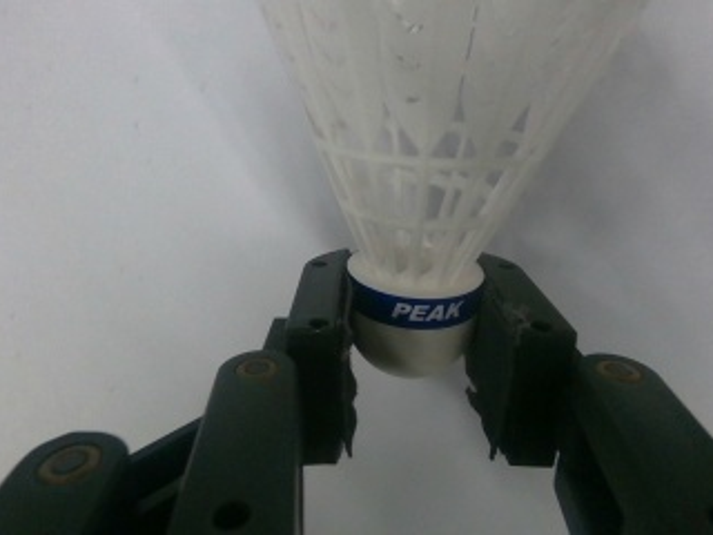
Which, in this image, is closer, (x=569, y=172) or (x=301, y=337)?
(x=301, y=337)

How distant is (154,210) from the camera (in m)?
0.12

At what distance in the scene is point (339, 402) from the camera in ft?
0.23

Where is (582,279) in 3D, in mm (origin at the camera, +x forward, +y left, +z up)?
(122, -57, -3)

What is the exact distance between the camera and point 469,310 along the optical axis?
0.250 ft

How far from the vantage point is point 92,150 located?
0.382ft

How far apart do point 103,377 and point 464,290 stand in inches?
4.13

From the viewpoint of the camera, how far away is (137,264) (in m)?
0.12

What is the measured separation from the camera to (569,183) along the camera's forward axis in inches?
4.58

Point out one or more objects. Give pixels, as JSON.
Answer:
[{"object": "white shuttlecock", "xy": [422, 168]}]

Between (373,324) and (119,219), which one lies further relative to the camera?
(119,219)

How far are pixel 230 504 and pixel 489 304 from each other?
5.0 cm

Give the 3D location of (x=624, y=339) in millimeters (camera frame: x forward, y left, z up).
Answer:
(125, -70, -19)

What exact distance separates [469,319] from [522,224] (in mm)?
51

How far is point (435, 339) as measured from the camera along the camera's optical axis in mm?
75

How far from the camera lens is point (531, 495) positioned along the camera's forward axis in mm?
136

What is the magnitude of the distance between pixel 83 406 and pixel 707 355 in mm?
168
